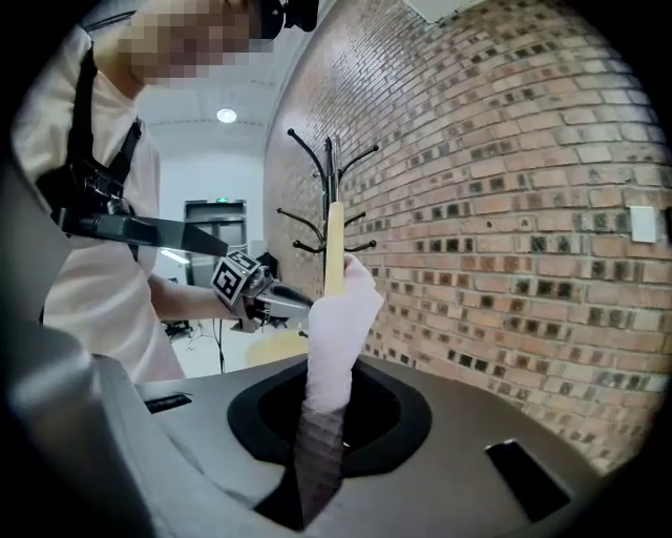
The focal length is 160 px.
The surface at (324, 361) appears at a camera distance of 0.07 m.
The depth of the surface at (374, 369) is 0.08 m.
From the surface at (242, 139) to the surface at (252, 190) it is 1.24 m.
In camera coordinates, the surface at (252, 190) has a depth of 2.89 m.
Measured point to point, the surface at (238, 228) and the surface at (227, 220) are 0.30 m apart.
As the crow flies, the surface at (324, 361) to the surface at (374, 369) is 0.03 m.
